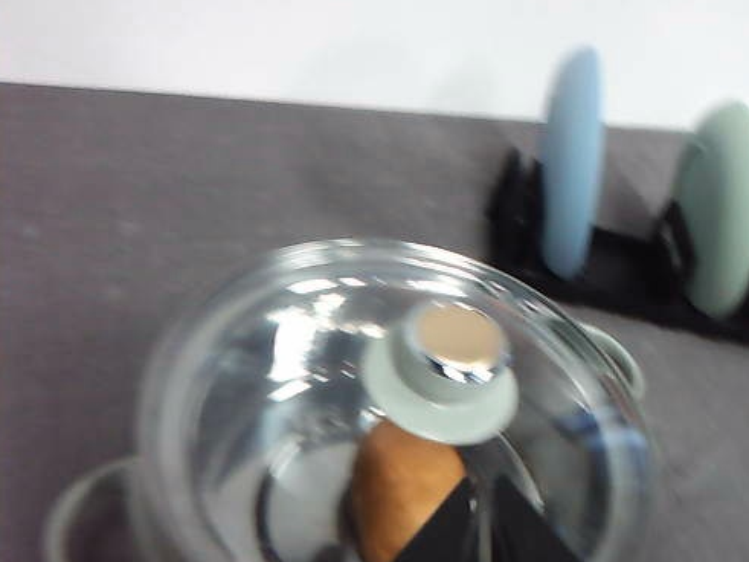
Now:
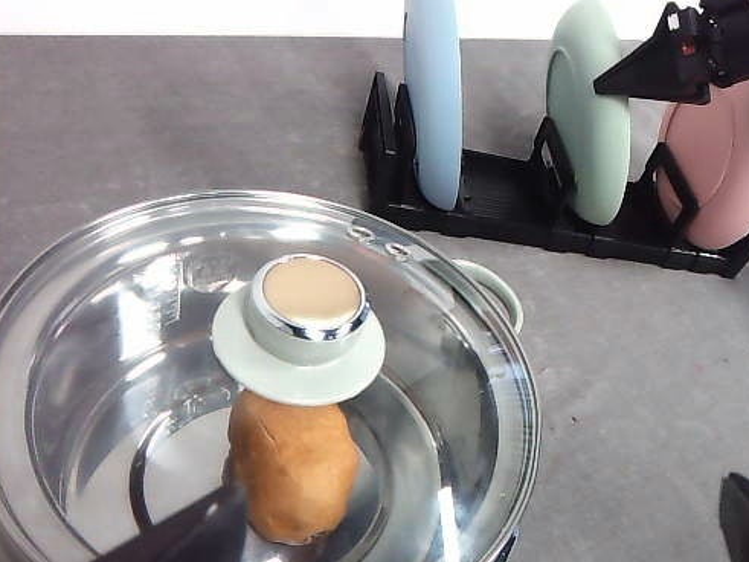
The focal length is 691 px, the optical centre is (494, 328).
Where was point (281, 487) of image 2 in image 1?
[398, 522]
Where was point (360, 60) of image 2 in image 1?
[496, 138]
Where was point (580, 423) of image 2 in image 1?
[683, 502]
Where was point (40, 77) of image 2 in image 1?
[217, 132]
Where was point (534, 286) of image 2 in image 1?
[644, 360]
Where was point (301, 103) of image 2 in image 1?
[437, 171]
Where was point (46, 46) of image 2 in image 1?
[224, 106]
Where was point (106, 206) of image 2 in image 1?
[261, 248]
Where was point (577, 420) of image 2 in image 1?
[680, 499]
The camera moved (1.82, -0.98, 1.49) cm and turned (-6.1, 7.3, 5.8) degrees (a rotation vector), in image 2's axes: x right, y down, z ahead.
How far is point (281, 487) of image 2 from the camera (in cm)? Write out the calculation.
Match in image 1: (398, 522)
Lens distortion: small
With the camera's turn undone = (398, 522) rotated by (6.1, -7.3, -5.8) degrees = (326, 461)
Parallax in x = 326 - 281 = 45 px
Pixels from centre = 326 - 494 = -168 px
Depth = (focal length · move right - pixels from centre · move ahead) / parallax = (691 · 1.82 - (-168) · 1.49) / 45 = (1257.62 - (-250.32)) / 45 = 1507.94 / 45 = 33.5 cm
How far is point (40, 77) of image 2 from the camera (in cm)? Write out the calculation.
Match in image 1: (217, 132)
Lens distortion: small
With the camera's turn undone = (217, 132) rotated by (6.1, -7.3, -5.8) degrees = (71, 71)
Parallax in x = 71 - 40 = 31 px
Pixels from centre = 71 - 494 = -423 px
Depth = (focal length · move right - pixels from centre · move ahead) / parallax = (691 · 1.82 - (-423) · 1.49) / 31 = (1257.62 - (-630.27)) / 31 = 1887.89 / 31 = 60.9 cm
